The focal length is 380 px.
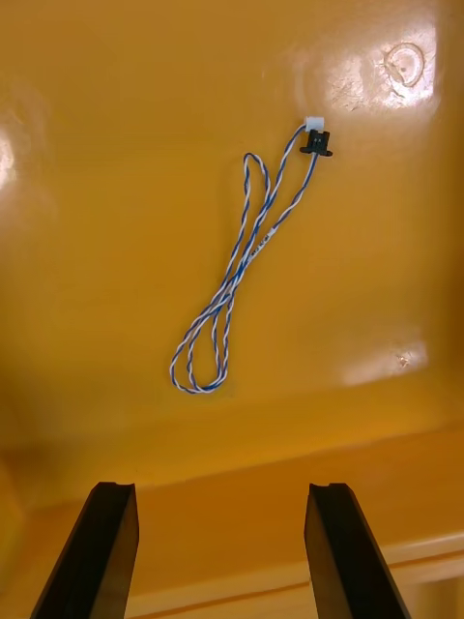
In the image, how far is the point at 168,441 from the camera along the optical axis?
237 mm

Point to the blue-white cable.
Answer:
(241, 268)

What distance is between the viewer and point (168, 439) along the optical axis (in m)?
0.236

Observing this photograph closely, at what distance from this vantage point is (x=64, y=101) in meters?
0.165

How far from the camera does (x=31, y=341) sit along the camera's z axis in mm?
206

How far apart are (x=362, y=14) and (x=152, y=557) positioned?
0.939ft

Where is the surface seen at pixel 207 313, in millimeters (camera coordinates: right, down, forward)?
(-9, 2, 204)

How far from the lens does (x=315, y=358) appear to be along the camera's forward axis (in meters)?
0.222

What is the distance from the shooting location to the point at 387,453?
24.3 centimetres

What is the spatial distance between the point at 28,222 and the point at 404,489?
0.817 ft

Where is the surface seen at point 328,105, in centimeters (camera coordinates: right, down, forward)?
(4.8, -9.3, 17.3)

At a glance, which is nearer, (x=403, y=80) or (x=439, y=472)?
(x=403, y=80)

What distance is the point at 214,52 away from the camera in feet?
0.533

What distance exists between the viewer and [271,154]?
0.179m

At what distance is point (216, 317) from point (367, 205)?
9.7 cm

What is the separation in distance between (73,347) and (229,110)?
14.4 centimetres

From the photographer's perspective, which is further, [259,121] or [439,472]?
[439,472]
